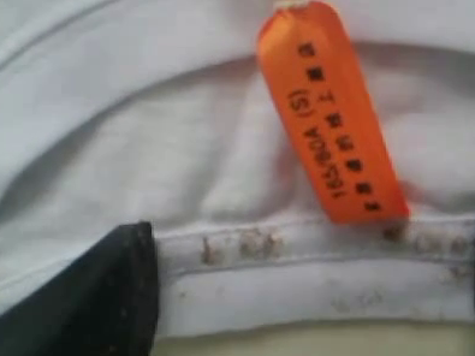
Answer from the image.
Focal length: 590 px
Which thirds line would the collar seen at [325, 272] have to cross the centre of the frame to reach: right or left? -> Left.
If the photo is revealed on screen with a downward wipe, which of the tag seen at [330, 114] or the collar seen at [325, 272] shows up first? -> The tag.
